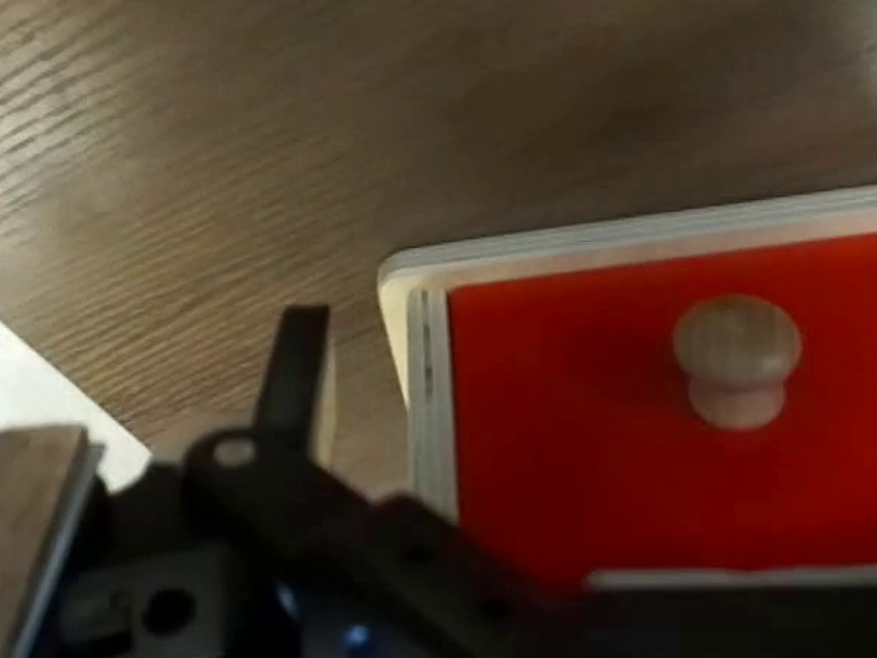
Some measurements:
**Depth estimate for the turned wooden knob, please. Give it in centimeters. Roughly is fine.**
20

**How wide do my fingers need to spread to hold the turned wooden knob? Give it in centimeters. Roughly is fine.**
2

